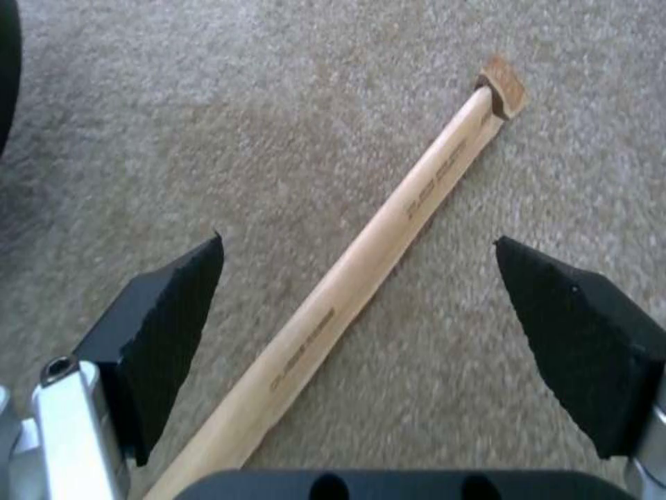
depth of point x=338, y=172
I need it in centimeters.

17 centimeters

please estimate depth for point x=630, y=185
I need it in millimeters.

146 millimeters

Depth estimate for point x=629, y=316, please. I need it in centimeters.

8 centimeters

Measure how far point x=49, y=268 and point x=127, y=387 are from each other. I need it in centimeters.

14 centimeters

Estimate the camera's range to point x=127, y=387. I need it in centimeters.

7 centimeters

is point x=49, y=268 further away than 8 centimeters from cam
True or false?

true

